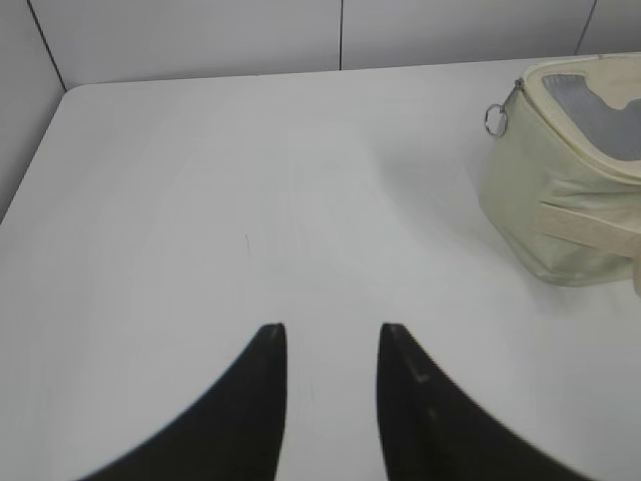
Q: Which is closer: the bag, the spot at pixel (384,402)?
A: The spot at pixel (384,402)
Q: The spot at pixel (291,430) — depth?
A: 36.8 cm
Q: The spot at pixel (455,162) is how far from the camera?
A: 58.3 cm
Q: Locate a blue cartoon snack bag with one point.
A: I don't see any blue cartoon snack bag in this image.
